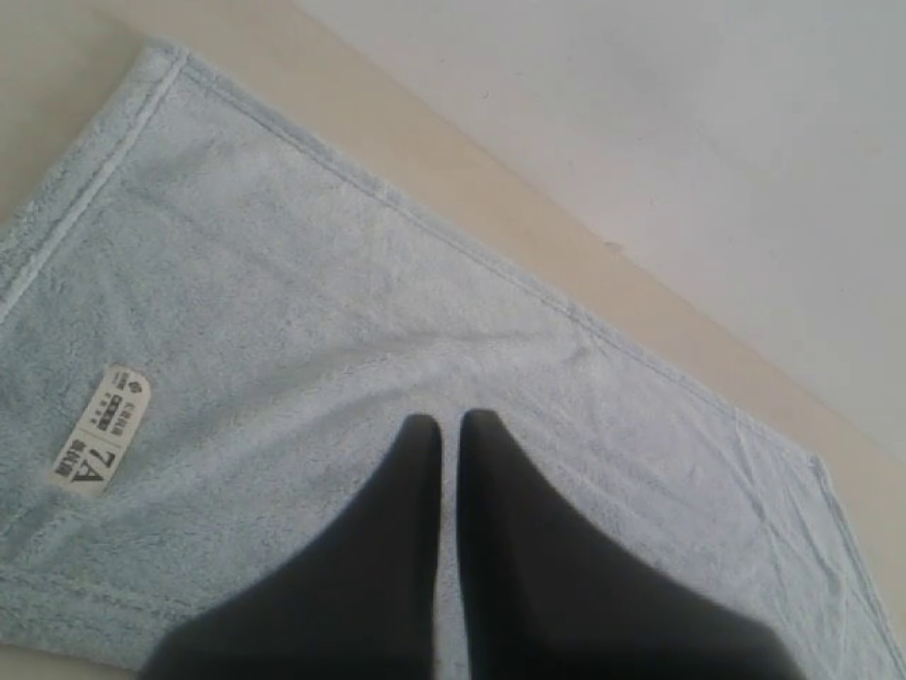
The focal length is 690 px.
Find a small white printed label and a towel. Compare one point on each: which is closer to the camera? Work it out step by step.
Small white printed label: at (87, 463), depth ≈ 26.8 cm
Towel: at (200, 248), depth ≈ 37.1 cm
Compare the depths: 26.8 < 37.1
Answer: small white printed label
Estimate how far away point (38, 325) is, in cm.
28.8
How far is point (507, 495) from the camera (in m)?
0.086
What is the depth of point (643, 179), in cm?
70.7
